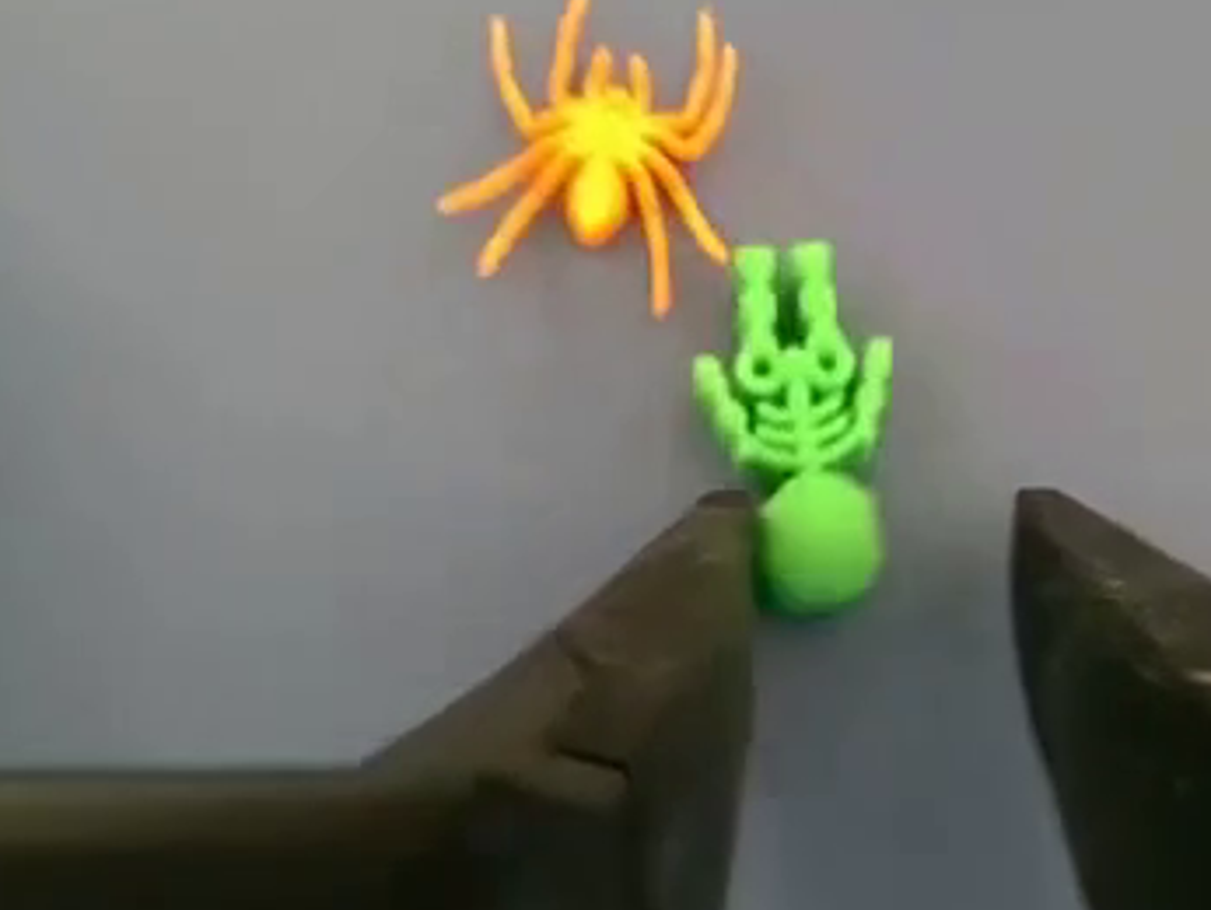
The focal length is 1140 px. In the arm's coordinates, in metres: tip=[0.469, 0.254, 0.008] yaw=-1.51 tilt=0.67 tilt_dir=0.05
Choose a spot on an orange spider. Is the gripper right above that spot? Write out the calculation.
Orange spider: at (596, 148)
Spot straight below the gripper: (888, 550)
Offset right in the image ≈ -0.030 m
Offset up in the image ≈ 0.042 m
Image right, in the arm's axes = (cos(yaw), sin(yaw)) = (cos(-1.51), sin(-1.51)) = (0.061, -0.998)
Image up, in the arm's axes = (-sin(yaw), cos(yaw)) = (0.998, 0.061)
Move = offset right × image right + offset up × image up = -0.030 × (0.061, -0.998) + 0.042 × (0.998, 0.061) = (0.040, 0.033) m
New position = tip + move = (0.469, 0.254) + (0.040, 0.033) = (0.509, 0.287) m
Distance to move = √(0.040² + 0.033²) = 0.052 m
Lined up (within 0.02 m)? 0.052 ≥ 0.02, so no
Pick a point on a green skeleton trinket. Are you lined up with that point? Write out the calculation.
Green skeleton trinket: at (799, 418)
Spot straight below the gripper: (888, 550)
Offset right in the image ≈ -0.008 m
Offset up in the image ≈ 0.012 m
Image right, in the arm's axes = (cos(yaw), sin(yaw)) = (cos(-1.51), sin(-1.51)) = (0.061, -0.998)
Image up, in the arm's axes = (-sin(yaw), cos(yaw)) = (0.998, 0.061)
Move = offset right × image right + offset up × image up = -0.008 × (0.061, -0.998) + 0.012 × (0.998, 0.061) = (0.011, 0.009) m
New position = tip + move = (0.469, 0.254) + (0.011, 0.009) = (0.480, 0.263) m
Distance to move = √(0.011² + 0.009²) = 0.014 m
Lined up (within 0.02 m)? 0.014 < 0.02, so yes
